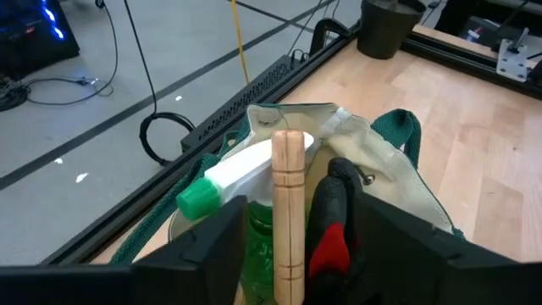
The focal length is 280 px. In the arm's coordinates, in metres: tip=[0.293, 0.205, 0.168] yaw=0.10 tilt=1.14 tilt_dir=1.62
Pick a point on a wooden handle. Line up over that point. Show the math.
Wooden handle: pixel (286, 139)
Spot straight below the gripper: (288, 241)
Error right in the picture ≈ -0.003 m
Error up in the picture ≈ 0.037 m
Picture right, in the arm's axes = (cos(yaw), sin(yaw)) = (cos(0.10), sin(0.10)) = (0.995, 0.100)
Picture up, in the arm's axes = (-sin(yaw), cos(yaw)) = (-0.100, 0.995)
Move = error right · picture right + error up · picture up = -0.003 · (0.995, 0.100) + 0.037 · (-0.100, 0.995) = (-0.007, 0.037) m
Goal = tip + move = (0.293, 0.205) + (-0.007, 0.037) = (0.286, 0.242) m
Distance to move = √((-0.007)² + 0.037²) = 0.038 m
Lined up to begin with (within 0.02 m)? 0.038 ≥ 0.02, so no
